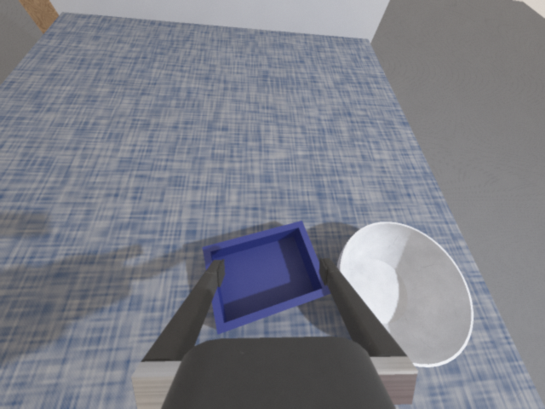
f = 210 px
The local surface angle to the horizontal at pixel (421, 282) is 48°.
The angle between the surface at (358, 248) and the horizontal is 50°.
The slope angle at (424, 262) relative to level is 61°.
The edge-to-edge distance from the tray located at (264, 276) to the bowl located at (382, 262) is 0.007 m.
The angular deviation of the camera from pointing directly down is 28°.
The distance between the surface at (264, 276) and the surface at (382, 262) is 0.164 m.
